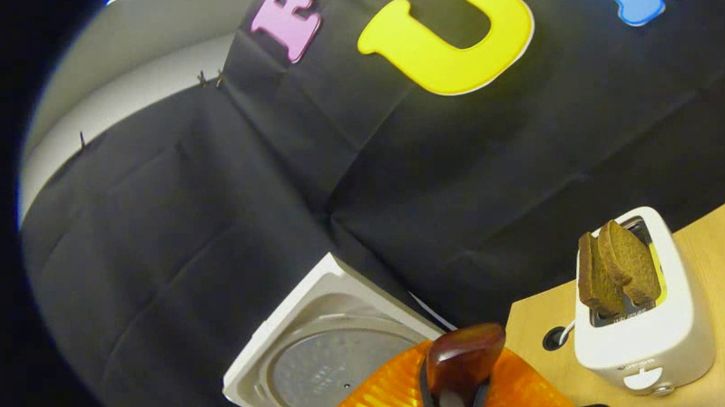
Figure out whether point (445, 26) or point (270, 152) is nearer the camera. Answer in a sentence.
It looks like point (445, 26) is nearer.
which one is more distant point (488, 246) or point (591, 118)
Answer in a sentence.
Point (488, 246) is more distant.
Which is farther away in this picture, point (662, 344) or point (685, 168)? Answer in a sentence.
I'd go with point (685, 168).
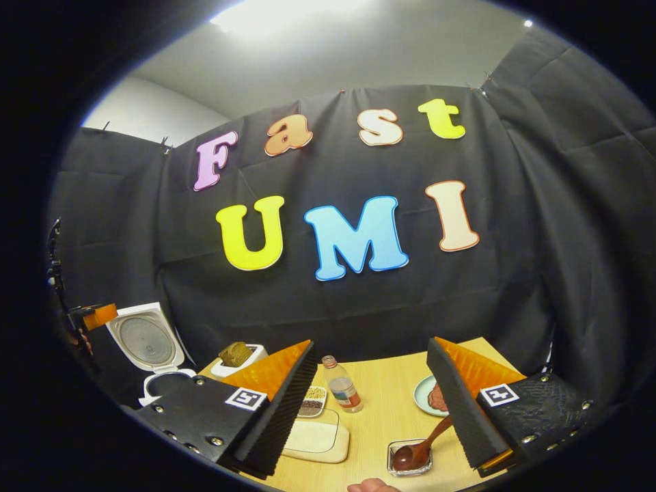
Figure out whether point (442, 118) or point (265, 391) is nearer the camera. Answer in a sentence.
It looks like point (265, 391) is nearer.
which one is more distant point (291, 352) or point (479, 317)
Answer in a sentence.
Point (479, 317) is more distant.
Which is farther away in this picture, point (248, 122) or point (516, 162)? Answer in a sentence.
I'd go with point (248, 122).
